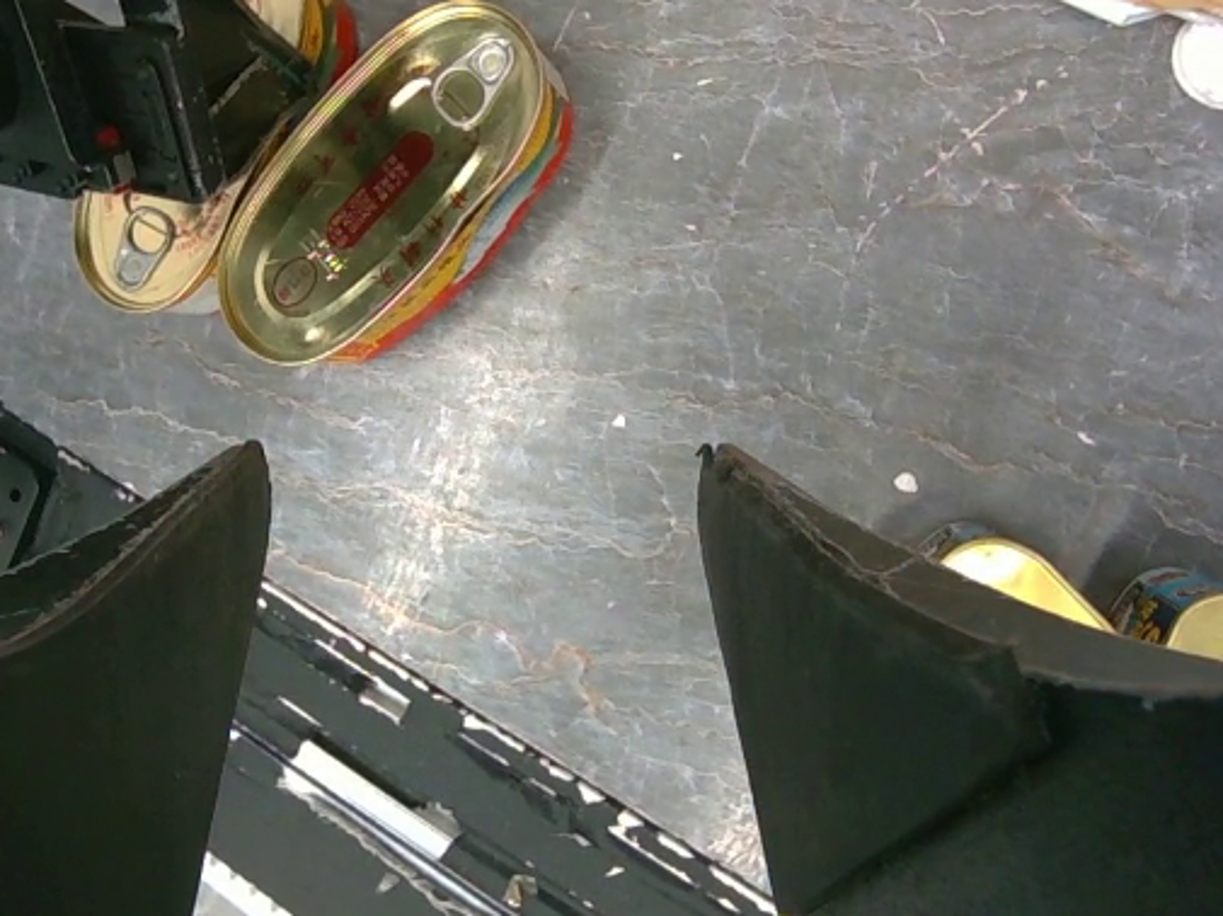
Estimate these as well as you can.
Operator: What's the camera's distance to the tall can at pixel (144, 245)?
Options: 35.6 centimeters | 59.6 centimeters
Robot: 35.6 centimeters
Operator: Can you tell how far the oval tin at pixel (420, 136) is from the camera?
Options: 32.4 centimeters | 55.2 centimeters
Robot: 32.4 centimeters
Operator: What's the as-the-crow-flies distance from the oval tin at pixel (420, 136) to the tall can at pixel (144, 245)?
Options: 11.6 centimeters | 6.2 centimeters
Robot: 11.6 centimeters
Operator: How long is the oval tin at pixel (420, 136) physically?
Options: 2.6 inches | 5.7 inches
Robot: 5.7 inches
